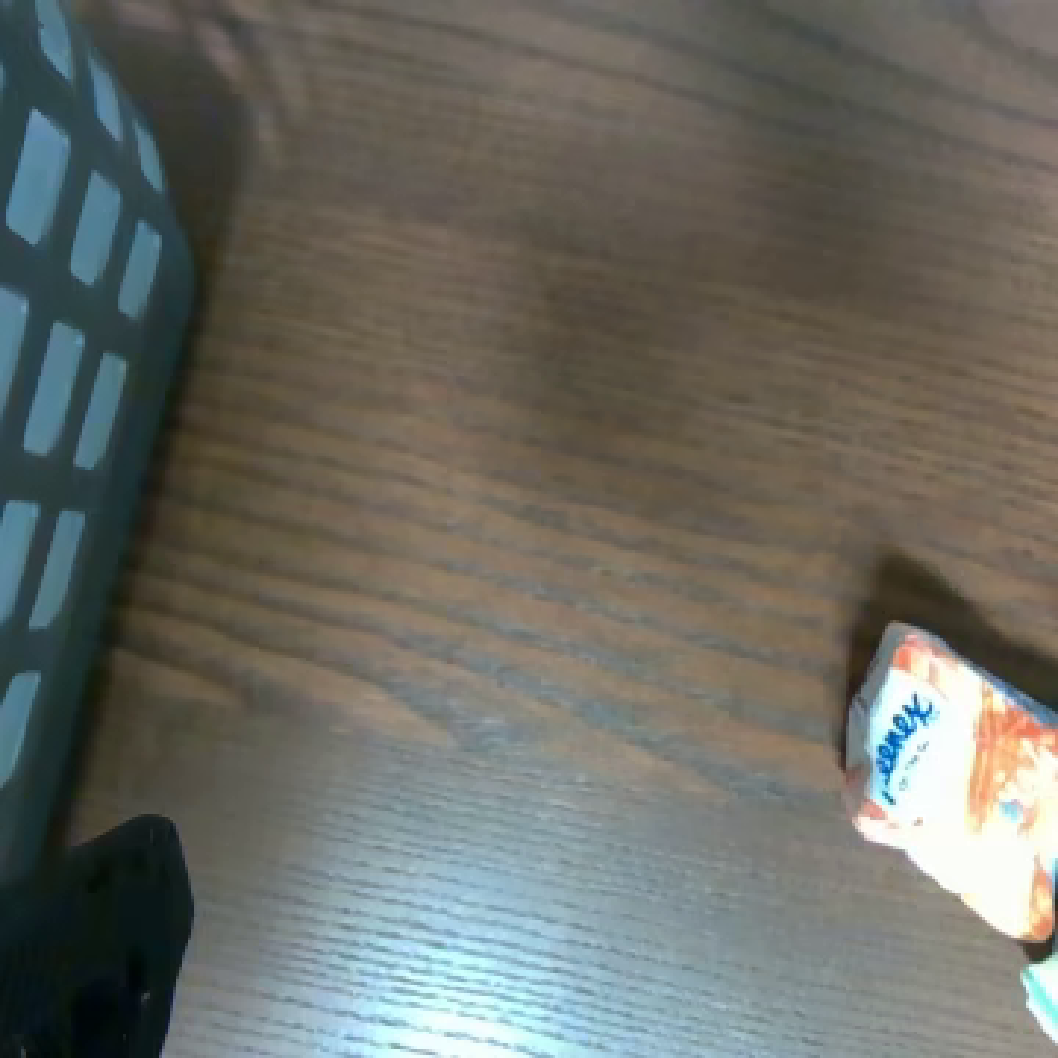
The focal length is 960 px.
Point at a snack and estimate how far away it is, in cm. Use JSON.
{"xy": [983, 783], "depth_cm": 21.8}
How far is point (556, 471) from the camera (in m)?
0.264
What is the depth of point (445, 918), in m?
0.251
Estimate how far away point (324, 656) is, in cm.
25.7
